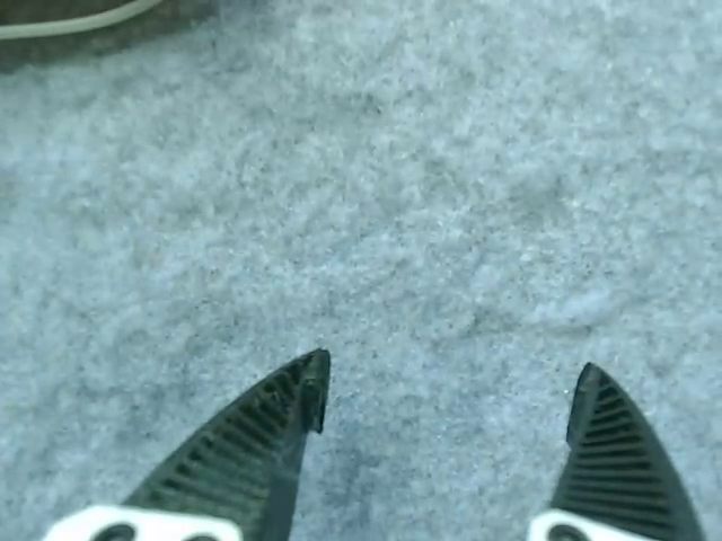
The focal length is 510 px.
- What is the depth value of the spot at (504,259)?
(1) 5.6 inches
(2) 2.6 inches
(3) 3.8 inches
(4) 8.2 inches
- 1
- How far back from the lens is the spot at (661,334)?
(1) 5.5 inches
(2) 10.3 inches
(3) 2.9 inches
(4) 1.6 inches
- 1
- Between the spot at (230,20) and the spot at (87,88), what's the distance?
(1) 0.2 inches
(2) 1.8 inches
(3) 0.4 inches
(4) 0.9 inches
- 2
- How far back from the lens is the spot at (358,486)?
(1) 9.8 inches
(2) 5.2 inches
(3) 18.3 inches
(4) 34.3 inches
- 2
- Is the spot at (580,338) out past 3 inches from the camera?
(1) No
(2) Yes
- 2
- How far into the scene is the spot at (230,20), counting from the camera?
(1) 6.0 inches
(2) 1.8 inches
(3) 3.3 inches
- 1
